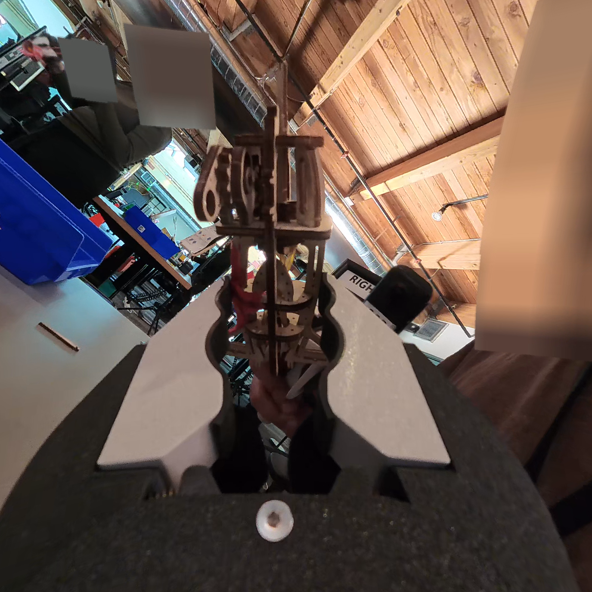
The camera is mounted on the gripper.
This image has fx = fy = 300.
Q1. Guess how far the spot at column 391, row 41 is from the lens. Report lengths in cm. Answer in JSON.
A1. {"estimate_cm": 283.7}

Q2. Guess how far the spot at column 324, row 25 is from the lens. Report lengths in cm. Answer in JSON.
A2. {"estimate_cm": 316.8}

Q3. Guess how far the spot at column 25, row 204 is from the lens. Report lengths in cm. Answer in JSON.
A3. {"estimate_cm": 37.4}

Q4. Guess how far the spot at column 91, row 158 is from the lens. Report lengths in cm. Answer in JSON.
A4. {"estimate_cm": 134.5}

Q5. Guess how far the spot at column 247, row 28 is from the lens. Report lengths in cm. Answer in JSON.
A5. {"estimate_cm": 377.6}

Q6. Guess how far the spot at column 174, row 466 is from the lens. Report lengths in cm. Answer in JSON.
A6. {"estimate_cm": 6.0}

